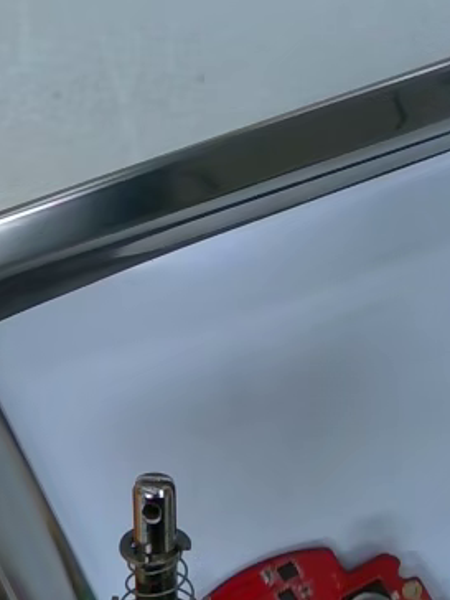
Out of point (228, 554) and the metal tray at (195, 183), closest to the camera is the metal tray at (195, 183).
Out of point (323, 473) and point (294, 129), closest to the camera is point (294, 129).
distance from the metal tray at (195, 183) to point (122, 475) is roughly 9.0 centimetres
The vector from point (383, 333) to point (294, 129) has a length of 7.1 centimetres.
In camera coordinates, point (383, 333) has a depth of 18.8 centimetres.
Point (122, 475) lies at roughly 18.4 centimetres from the camera.
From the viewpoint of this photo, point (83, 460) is 18.1 centimetres away.
